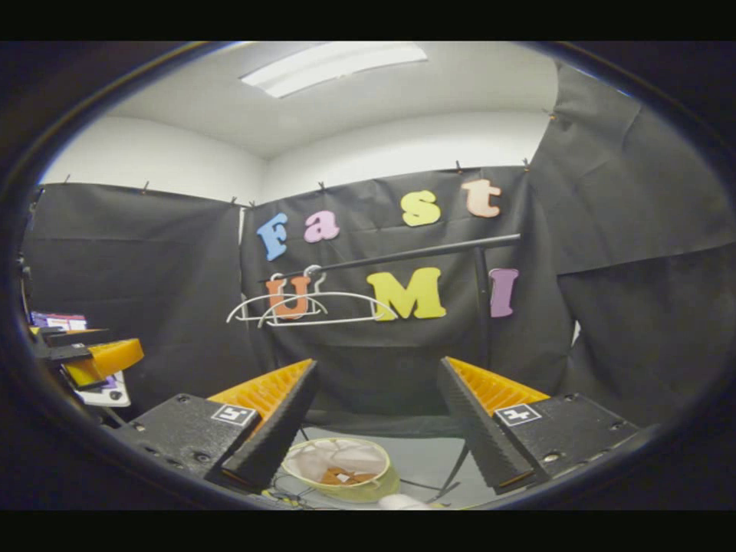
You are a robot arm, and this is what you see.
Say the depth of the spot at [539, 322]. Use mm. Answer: The spot at [539, 322] has a depth from the camera of 784 mm.
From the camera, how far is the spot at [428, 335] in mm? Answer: The spot at [428, 335] has a depth from the camera of 991 mm.
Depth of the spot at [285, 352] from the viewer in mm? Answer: The spot at [285, 352] lies at roughly 1136 mm from the camera.
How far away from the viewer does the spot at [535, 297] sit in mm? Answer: From the lens, the spot at [535, 297] is about 795 mm away.
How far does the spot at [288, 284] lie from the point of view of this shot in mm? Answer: Along the camera's viewing axis, the spot at [288, 284] is 1199 mm out.
